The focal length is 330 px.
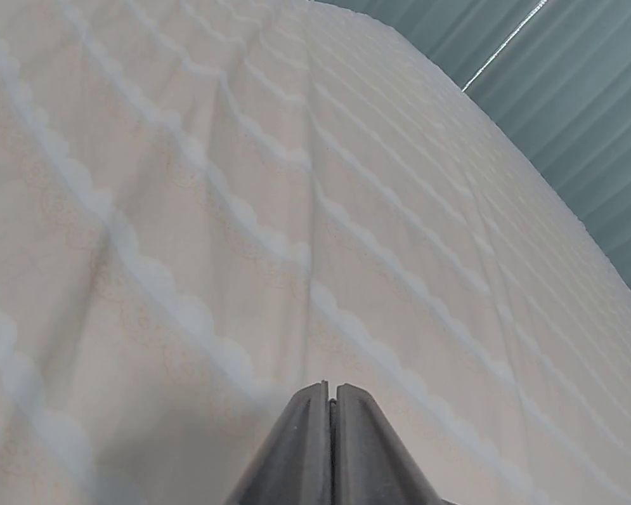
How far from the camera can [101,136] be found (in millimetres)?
184

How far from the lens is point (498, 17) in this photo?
0.98 metres

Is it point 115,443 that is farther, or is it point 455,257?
point 455,257

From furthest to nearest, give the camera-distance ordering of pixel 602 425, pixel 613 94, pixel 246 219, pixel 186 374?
1. pixel 613 94
2. pixel 602 425
3. pixel 246 219
4. pixel 186 374

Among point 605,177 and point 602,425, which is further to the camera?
point 605,177

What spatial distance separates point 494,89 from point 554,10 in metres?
0.40

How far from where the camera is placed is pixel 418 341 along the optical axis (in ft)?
0.75

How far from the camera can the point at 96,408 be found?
0.379ft

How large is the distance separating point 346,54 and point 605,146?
120.5cm

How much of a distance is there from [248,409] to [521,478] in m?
0.23

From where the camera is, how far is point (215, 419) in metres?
0.14

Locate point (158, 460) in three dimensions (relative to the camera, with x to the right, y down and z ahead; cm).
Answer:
(-6.5, 8.7, 11.8)

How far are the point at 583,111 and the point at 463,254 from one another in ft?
4.01

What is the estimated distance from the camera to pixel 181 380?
5.52 inches

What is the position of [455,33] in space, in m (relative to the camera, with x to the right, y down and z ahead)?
(0.564, -0.881, 1.092)

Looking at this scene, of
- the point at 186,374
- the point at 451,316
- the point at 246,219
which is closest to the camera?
the point at 186,374

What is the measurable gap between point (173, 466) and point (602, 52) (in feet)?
5.17

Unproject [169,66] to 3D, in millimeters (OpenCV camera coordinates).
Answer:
(-131, -161, 251)

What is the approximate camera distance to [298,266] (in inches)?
8.07

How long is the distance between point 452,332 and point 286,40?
1.369ft

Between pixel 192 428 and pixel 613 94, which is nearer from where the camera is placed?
pixel 192 428

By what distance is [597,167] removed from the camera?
1040mm

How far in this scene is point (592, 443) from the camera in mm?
277
